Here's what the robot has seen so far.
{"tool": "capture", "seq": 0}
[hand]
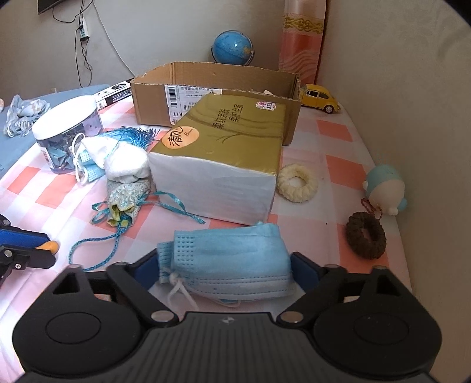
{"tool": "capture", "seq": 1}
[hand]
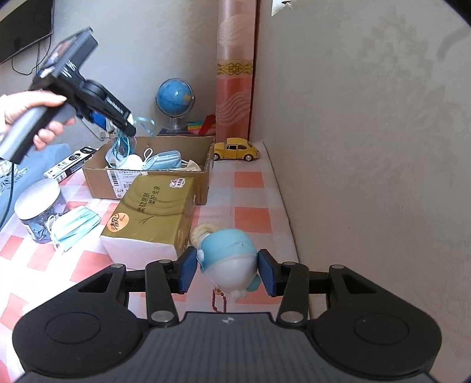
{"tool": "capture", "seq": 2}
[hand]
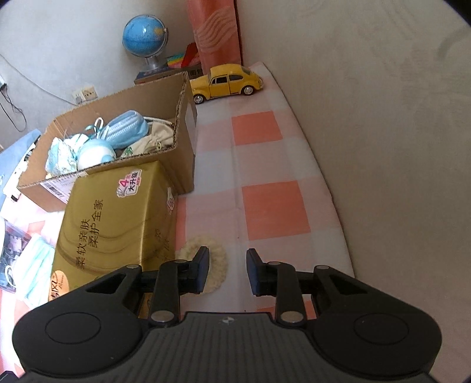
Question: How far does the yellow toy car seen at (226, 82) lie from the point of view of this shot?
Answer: Somewhere near 280mm.

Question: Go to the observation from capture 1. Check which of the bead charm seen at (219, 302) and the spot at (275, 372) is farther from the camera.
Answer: The more distant is the bead charm seen at (219, 302).

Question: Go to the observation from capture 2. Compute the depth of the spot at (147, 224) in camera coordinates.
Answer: Looks like 137mm.

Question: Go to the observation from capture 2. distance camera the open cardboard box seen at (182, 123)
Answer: It's about 188mm away.

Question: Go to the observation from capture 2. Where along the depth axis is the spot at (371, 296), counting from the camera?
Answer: 59mm.

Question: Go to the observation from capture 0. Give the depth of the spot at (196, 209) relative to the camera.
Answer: Estimated at 179mm.

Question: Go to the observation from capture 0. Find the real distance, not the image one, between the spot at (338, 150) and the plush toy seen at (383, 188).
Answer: They're about 110mm apart.

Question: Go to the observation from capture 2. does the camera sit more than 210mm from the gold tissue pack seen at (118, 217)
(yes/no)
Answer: No

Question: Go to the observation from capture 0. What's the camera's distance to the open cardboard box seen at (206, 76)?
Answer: Looks like 342mm.

